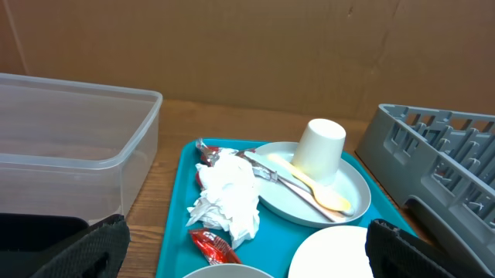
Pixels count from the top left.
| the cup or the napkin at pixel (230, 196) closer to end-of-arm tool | napkin |
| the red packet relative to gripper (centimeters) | left: 3.5, then down: 14.0, then forward: 11.2 |
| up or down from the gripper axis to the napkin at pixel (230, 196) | down |
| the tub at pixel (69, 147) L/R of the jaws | left |
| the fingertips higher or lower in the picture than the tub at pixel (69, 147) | lower |
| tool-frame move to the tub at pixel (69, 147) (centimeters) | left: 28.1, then down: 11.1, then forward: 27.6 |
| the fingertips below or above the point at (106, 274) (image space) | above |
